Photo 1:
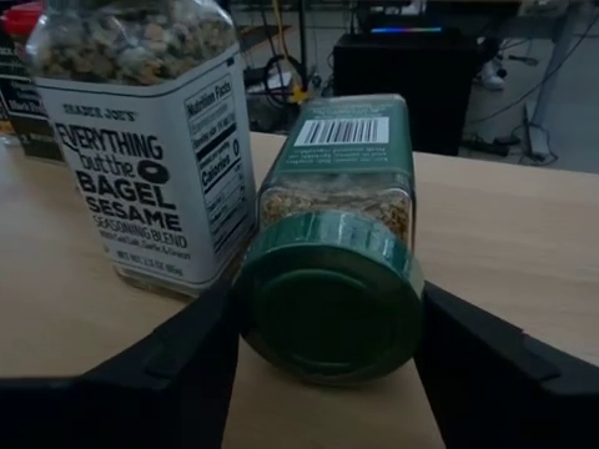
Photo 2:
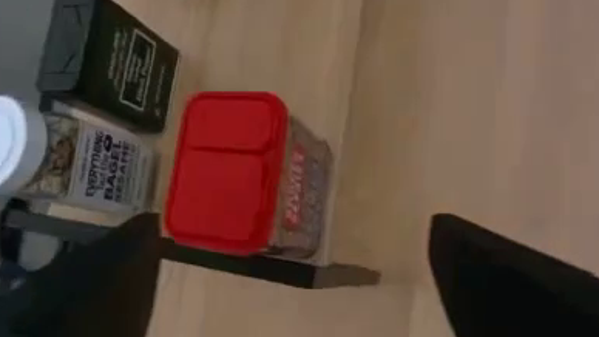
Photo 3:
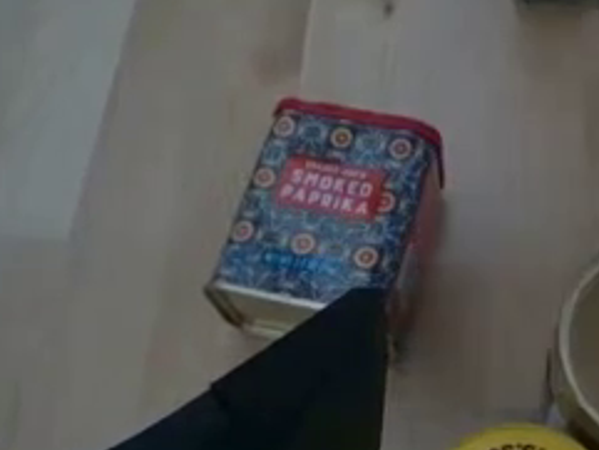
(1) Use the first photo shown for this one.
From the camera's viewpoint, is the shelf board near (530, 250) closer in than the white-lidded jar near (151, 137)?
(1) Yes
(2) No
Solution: 2
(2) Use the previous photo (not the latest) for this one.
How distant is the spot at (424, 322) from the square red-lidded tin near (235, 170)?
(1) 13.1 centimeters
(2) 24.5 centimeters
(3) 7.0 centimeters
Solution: 2
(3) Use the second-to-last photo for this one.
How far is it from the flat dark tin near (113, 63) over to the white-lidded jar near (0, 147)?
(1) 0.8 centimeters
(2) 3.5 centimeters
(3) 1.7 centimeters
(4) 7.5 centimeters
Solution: 4
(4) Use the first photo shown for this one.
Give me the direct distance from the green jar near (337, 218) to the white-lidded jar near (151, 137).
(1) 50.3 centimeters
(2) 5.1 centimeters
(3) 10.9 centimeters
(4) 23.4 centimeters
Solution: 2
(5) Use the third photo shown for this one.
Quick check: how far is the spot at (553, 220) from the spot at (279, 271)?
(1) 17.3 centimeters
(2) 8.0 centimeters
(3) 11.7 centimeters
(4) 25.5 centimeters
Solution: 3
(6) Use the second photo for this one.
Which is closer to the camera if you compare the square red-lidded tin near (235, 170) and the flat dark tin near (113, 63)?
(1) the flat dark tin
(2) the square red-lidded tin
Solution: 2
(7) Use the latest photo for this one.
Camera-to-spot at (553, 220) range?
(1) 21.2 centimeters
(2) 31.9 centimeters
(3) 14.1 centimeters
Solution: 2
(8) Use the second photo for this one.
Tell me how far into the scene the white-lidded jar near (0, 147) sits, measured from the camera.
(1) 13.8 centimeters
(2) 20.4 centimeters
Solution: 2
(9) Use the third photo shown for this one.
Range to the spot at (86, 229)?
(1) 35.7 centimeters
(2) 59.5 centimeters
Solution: 1
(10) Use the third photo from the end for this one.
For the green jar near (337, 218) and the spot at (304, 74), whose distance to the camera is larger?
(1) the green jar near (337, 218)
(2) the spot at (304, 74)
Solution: 2
